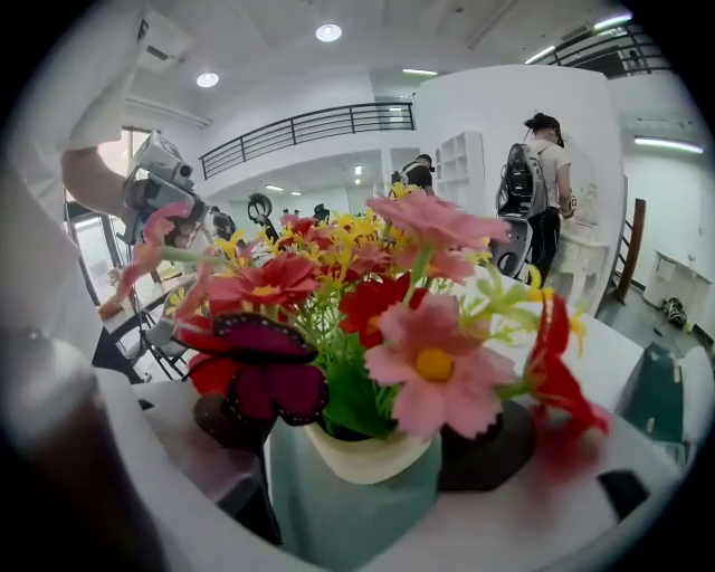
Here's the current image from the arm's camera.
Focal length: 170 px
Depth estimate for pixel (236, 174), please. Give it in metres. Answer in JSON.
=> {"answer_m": 3.434}
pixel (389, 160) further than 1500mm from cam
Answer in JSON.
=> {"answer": true}
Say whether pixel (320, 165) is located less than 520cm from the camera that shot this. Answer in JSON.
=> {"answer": true}
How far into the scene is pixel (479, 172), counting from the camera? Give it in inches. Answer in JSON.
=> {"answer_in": 67.5}
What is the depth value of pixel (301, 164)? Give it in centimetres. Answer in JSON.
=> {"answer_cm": 364.6}
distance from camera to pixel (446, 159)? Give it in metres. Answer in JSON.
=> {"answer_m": 2.215}
